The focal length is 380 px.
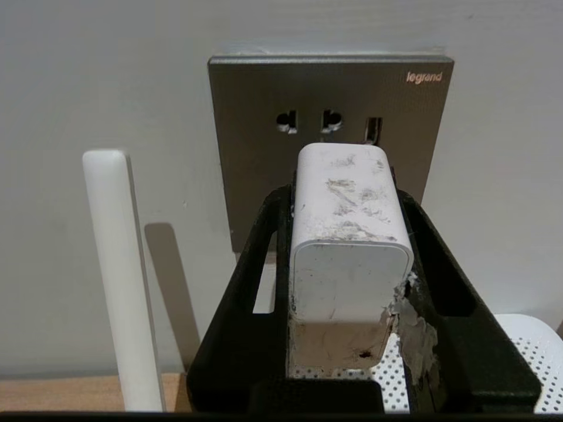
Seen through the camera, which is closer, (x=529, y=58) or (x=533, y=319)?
(x=529, y=58)

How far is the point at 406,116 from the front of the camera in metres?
0.140

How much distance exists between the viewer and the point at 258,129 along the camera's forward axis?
5.59 inches

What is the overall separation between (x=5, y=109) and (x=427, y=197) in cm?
17.3

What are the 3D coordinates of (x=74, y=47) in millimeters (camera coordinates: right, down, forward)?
(-71, -56, 136)

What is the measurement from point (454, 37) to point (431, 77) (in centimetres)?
1.8

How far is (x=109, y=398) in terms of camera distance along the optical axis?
217 mm

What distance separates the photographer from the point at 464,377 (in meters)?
0.064

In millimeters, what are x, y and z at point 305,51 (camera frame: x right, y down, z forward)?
(9, -57, 136)

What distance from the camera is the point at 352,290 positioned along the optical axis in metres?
0.097

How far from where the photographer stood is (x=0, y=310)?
0.203m

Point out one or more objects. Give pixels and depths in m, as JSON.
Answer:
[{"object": "grey wall socket", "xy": [259, 116], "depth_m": 0.139}, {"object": "adapter", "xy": [348, 234], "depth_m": 0.091}]

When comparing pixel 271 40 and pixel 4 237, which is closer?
pixel 271 40

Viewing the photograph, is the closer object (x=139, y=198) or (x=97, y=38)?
(x=97, y=38)

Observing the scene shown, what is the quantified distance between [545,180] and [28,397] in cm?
29.5

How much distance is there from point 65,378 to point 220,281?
0.118m

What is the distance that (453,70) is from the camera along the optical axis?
0.131 metres

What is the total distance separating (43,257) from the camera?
18.5 cm
